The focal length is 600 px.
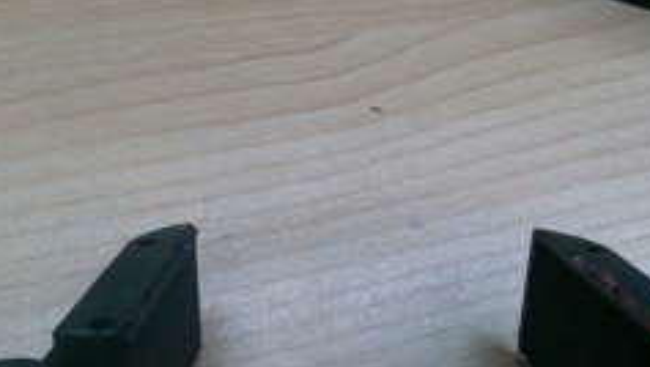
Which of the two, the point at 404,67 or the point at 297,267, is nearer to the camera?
the point at 297,267

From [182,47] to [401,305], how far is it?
0.083 metres

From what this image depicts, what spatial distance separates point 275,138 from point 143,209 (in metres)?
0.033

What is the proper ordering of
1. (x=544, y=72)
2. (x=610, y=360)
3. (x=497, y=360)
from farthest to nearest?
(x=544, y=72)
(x=497, y=360)
(x=610, y=360)

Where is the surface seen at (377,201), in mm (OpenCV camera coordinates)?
(11, 4, 125)

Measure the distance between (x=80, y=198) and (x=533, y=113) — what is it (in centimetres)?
10.3

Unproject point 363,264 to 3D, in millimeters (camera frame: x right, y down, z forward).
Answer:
(7, 16, 116)

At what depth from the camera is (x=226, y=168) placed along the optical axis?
12.8 centimetres

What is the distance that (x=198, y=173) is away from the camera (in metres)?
0.126

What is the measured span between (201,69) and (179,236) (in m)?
0.067

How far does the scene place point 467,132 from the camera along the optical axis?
0.451 feet

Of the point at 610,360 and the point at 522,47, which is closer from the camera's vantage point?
the point at 610,360

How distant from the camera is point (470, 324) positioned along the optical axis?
0.361 feet

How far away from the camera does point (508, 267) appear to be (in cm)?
11.8

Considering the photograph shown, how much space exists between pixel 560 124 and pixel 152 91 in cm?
9.5

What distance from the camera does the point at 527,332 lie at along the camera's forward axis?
104mm

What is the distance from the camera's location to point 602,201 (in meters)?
0.129

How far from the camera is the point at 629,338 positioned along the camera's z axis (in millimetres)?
69

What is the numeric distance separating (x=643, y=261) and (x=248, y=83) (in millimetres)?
94

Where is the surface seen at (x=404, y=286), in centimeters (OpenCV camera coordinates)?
(1.5, 2.0, 11.4)

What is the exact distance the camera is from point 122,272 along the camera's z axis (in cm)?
7.6

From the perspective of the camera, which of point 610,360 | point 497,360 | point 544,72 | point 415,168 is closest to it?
point 610,360
